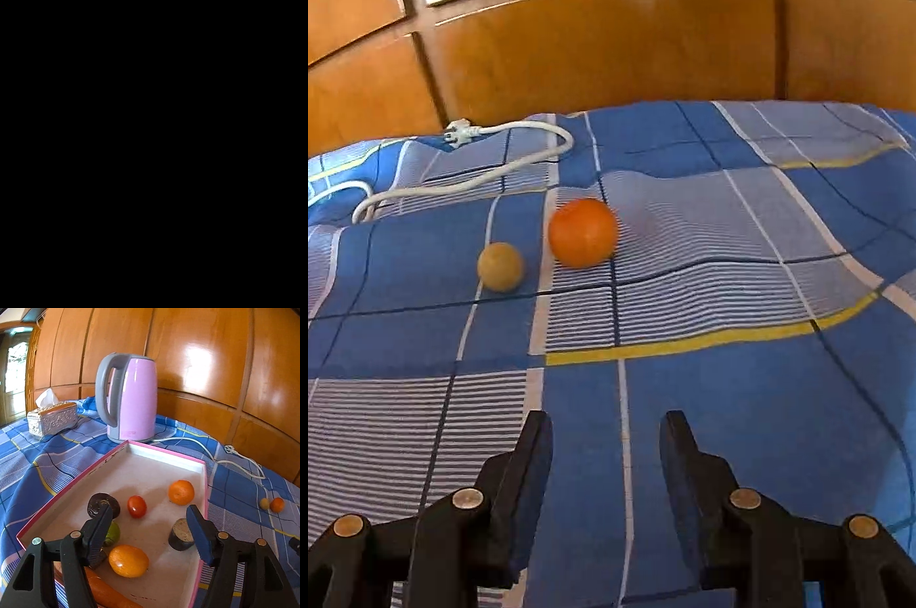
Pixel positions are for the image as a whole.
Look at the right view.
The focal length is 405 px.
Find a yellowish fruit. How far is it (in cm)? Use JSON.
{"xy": [500, 267], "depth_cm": 21.1}
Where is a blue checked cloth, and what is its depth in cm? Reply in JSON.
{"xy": [745, 380], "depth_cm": 15.8}
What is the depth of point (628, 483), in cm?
13.5
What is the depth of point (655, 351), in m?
0.176
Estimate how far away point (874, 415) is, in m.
0.134
